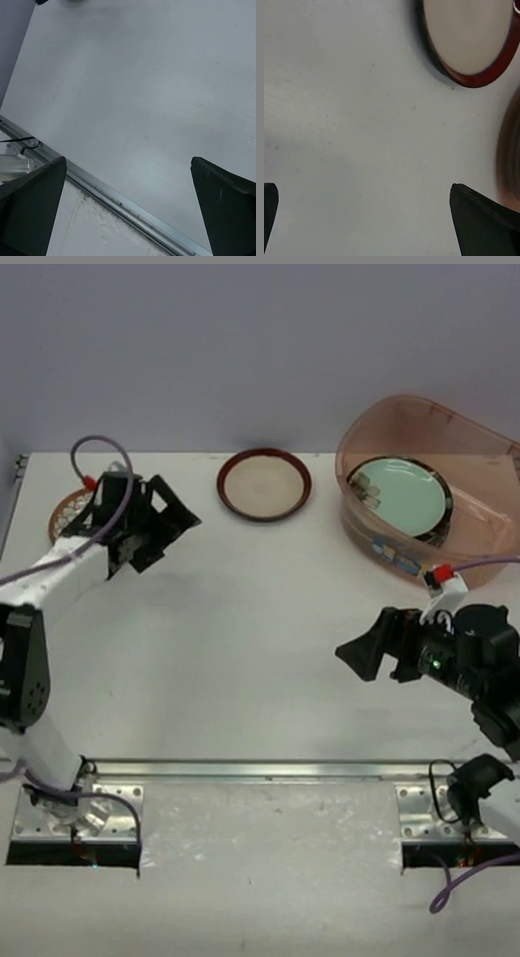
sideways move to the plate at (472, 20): 13.3 centimeters to the right.
